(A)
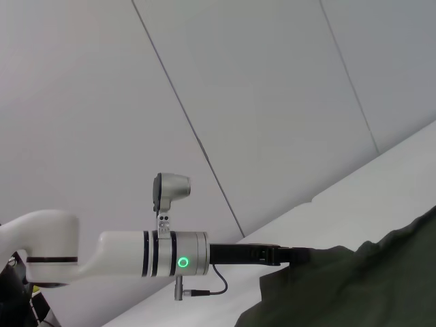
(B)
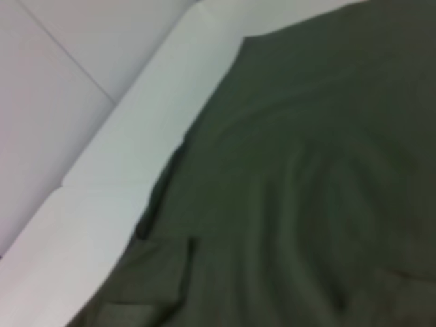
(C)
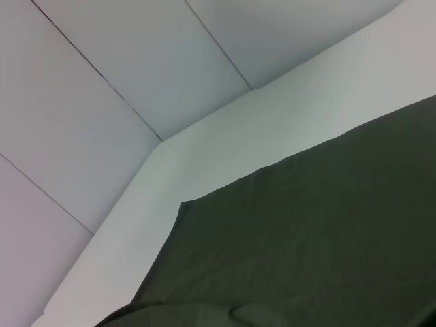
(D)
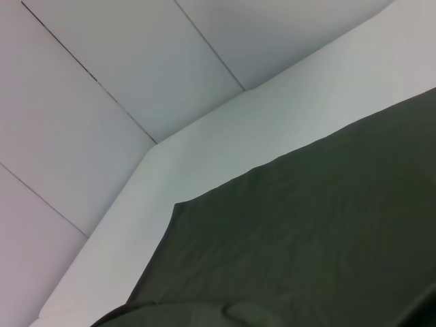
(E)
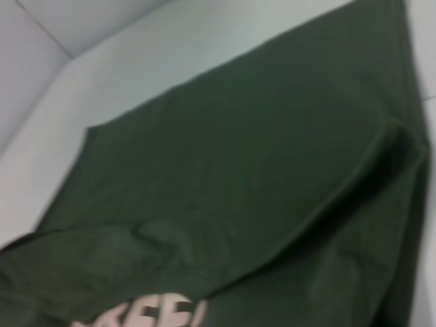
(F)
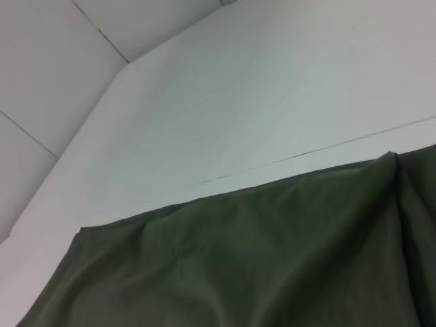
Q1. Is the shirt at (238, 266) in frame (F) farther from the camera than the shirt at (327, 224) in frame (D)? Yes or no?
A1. No.

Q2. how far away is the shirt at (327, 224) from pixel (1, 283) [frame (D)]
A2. 729 mm.

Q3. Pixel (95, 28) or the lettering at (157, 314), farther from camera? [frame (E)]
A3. Pixel (95, 28).

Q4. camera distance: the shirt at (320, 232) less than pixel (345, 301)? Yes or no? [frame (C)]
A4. No.

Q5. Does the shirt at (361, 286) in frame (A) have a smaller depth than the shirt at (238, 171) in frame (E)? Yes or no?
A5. No.

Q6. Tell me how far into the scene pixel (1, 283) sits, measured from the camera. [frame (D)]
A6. 865 mm.

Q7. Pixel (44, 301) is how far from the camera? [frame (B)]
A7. 548 mm.

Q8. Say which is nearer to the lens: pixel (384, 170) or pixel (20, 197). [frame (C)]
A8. Pixel (384, 170).

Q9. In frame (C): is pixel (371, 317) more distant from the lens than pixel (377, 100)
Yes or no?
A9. No.

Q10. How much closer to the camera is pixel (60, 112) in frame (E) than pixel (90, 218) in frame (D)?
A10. 155 mm.

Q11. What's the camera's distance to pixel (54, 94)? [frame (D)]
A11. 1056 mm.

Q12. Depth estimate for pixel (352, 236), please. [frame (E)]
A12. 289 mm.

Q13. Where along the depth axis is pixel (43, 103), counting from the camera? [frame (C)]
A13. 1013 mm.

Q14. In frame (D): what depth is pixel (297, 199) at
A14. 526 mm.

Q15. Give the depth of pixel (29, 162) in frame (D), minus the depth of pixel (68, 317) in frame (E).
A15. 557 mm.

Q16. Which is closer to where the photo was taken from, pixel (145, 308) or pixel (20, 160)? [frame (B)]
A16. Pixel (145, 308).

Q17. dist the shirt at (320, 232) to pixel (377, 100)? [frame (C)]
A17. 237 mm.

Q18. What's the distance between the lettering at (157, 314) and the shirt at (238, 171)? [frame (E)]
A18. 153 mm.

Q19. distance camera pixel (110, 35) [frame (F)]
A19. 1127 mm.

